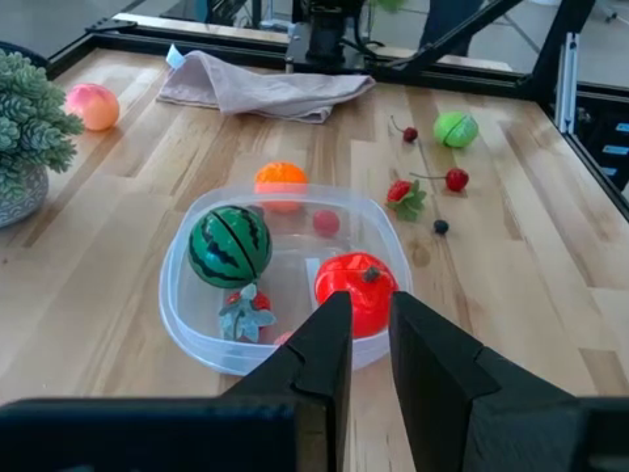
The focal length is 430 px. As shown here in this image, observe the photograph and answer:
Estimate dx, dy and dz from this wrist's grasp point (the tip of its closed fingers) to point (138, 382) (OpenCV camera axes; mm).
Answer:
(-132, 76, 175)

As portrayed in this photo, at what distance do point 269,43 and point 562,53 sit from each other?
47.2 centimetres

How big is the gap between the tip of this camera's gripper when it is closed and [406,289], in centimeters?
19.6

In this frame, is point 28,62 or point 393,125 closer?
point 28,62

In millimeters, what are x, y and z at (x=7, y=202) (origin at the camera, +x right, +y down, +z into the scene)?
(-235, -26, 337)

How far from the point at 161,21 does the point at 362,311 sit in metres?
0.72

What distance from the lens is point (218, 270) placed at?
29.8 centimetres

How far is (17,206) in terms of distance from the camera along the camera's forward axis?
348 mm

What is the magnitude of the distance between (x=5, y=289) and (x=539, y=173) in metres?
0.56

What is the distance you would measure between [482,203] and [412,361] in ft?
1.36

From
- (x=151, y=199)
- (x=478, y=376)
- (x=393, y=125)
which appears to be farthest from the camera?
(x=393, y=125)

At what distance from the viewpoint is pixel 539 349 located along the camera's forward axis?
318mm

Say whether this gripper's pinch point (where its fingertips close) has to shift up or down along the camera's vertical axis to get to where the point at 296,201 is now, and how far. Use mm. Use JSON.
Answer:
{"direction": "up", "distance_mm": 51}

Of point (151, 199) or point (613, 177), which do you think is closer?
point (151, 199)

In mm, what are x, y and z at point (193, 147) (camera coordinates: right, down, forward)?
(-138, -101, 494)

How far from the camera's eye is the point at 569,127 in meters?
0.61

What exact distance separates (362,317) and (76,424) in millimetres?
248

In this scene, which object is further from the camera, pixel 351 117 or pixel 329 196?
pixel 351 117

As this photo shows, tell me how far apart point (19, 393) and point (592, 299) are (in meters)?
0.44

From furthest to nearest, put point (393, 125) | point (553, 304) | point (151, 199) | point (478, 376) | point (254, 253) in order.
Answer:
point (393, 125)
point (151, 199)
point (553, 304)
point (254, 253)
point (478, 376)

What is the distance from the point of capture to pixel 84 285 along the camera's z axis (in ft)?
1.10

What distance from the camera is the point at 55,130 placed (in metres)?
0.33

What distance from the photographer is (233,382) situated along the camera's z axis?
28.4cm

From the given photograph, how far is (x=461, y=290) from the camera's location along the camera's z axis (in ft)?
1.18

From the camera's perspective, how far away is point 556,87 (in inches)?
25.88

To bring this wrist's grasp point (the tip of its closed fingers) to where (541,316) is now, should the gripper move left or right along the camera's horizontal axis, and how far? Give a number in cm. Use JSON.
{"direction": "right", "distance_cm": 17.4}

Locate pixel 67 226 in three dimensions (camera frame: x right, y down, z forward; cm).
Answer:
(-21.5, -0.9, 38.1)
